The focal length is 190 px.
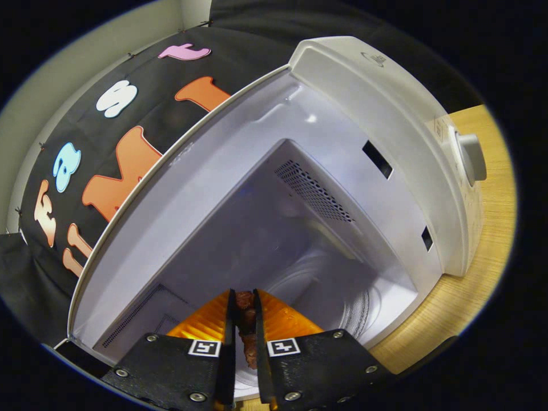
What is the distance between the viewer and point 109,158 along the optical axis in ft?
1.458

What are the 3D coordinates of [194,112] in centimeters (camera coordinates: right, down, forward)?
(-25.7, -37.3, 51.6)

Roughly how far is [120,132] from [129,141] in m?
0.091

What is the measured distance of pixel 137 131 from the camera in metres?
0.463

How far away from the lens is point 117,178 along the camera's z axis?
45.5 centimetres

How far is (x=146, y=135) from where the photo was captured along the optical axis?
18.71 inches

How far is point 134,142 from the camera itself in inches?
18.29

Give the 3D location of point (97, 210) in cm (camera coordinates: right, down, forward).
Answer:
(-63.3, 1.5, 43.7)

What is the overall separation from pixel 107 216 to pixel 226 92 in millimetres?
678

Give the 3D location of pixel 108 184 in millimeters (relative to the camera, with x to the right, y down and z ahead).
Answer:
(-576, -94, 446)

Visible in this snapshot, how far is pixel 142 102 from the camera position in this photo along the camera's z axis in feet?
1.538

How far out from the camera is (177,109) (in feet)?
1.637

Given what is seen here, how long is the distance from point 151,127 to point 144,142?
74mm

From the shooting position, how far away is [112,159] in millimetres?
446

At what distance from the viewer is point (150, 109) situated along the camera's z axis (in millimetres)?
480

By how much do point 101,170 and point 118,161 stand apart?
0.095 m
